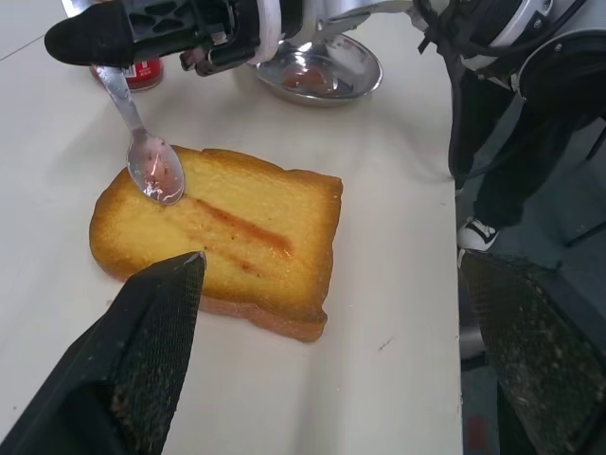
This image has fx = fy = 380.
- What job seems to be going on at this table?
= spreading red sauce or jam on bread
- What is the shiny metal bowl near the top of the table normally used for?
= holding food or ingredients
- the spot at pixel x=418, y=120 or the spot at pixel x=323, y=343 nearer to camera
= spot at pixel x=323, y=343
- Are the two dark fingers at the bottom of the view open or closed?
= open
